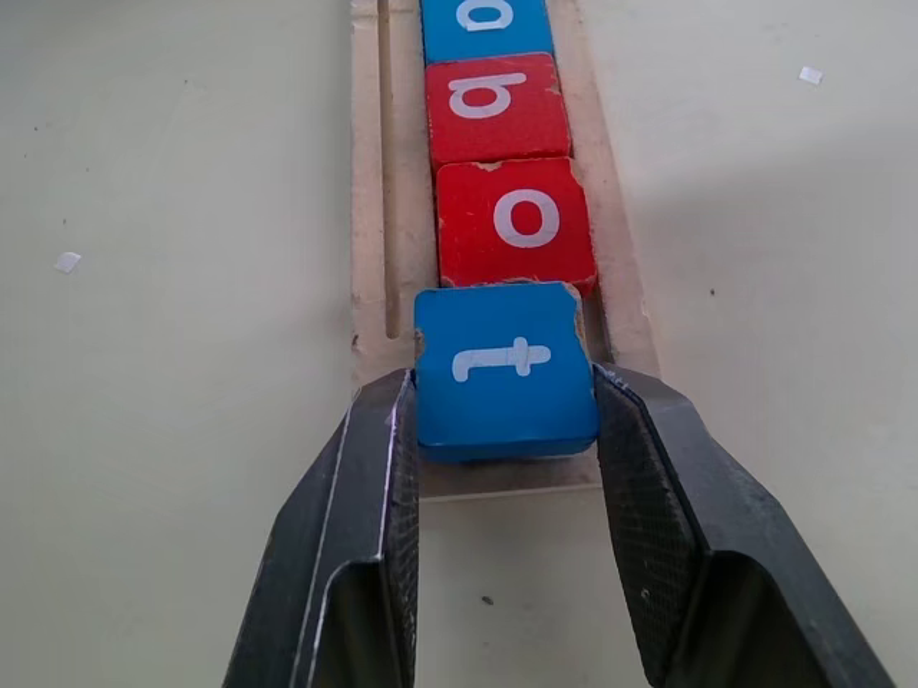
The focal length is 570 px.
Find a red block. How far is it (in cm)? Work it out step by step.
Location: (495, 108)
Endpoints: (428, 116), (562, 103)
Apparent span = √((562 - 428)² + (116 - 103)²) = 135 px
True span ≈ 3.0 cm
Distance = focal length × true span / apparent span = 570 × 3.0 / 135 = 12.7 cm
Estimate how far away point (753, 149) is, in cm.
13.0
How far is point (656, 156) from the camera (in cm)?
13.0
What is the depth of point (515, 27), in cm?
13.7
